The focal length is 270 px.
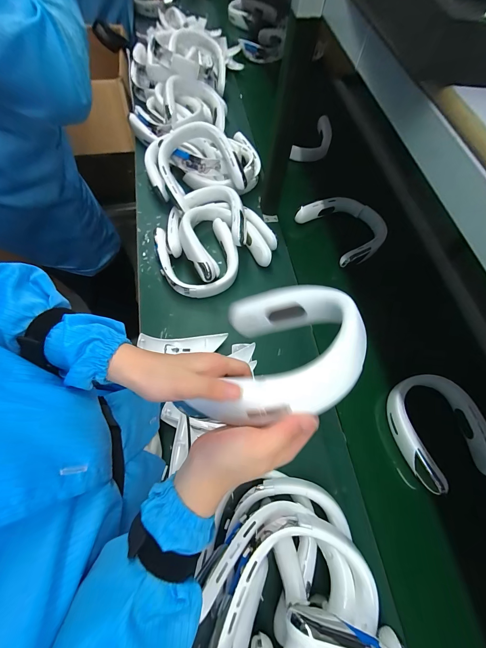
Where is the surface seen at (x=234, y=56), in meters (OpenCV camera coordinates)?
(-0.036, -1.119, 1.131)

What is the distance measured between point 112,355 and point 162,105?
97.7cm

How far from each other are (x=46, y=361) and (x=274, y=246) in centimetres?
56.5

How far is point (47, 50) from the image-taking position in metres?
0.368

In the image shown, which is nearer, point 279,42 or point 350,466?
point 350,466

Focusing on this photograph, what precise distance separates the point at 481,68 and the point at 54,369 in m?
0.526

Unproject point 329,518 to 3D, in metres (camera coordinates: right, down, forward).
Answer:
(0.132, 0.298, 0.414)

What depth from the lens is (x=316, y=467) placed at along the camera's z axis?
19.83 inches

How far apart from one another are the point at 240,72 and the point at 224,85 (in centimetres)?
25.4

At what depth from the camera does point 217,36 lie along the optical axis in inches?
42.65

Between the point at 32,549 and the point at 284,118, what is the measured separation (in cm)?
139.7

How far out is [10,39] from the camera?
342 mm

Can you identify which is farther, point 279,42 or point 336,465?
point 279,42

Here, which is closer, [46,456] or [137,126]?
[46,456]

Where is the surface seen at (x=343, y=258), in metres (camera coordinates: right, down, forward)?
(0.258, -0.167, 0.696)

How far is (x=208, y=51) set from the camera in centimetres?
100.9

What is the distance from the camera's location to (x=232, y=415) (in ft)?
0.845

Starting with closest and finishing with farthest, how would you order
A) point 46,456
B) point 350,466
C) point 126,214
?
point 46,456 < point 350,466 < point 126,214

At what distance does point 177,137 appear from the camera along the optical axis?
2.307ft

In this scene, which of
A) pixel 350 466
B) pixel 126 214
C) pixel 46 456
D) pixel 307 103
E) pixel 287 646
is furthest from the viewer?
pixel 126 214

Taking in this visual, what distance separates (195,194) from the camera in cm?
73.4

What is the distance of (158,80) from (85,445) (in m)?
1.118

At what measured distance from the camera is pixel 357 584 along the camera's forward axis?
1.220 ft
